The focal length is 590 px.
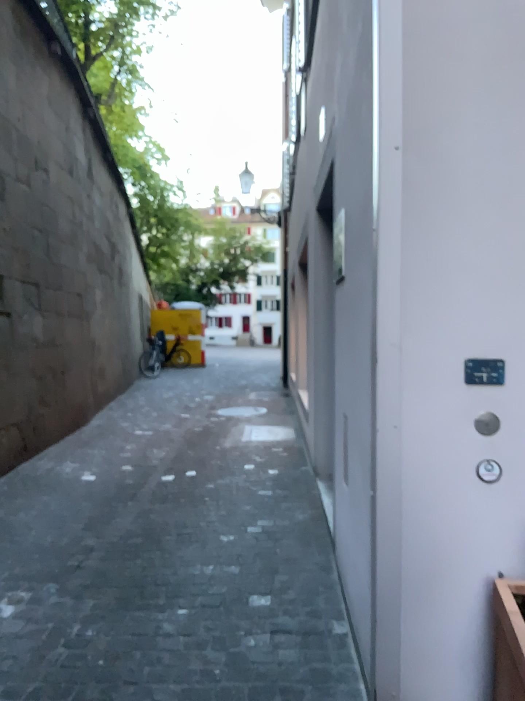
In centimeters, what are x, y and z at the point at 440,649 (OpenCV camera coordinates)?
(54, 92, 177)

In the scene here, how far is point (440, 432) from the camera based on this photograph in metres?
1.76

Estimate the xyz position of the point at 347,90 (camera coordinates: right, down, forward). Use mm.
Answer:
(325, -954, 2230)

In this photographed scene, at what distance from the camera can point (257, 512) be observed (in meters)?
3.75

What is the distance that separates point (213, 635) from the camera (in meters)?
2.35

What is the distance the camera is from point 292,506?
384cm

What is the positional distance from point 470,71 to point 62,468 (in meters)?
4.20

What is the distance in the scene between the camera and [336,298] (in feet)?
8.49

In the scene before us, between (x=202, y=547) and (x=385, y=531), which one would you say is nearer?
(x=385, y=531)

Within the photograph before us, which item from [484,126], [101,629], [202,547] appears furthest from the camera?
[202,547]

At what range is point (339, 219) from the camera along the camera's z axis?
95.7 inches

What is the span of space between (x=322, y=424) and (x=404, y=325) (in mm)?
2261

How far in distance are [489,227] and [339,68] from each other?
39.7 inches

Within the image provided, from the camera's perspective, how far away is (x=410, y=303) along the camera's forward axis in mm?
1779

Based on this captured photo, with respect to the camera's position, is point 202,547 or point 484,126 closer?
point 484,126

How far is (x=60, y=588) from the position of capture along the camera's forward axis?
2.84 metres

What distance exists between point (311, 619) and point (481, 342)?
143 centimetres

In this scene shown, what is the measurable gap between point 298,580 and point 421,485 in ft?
4.21

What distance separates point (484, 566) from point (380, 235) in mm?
1031

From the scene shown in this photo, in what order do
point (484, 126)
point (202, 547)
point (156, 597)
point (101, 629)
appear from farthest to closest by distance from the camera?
point (202, 547) → point (156, 597) → point (101, 629) → point (484, 126)

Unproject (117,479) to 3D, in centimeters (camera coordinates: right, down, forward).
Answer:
(-110, 104, 451)

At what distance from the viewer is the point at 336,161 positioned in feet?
7.82

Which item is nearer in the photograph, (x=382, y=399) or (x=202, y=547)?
(x=382, y=399)
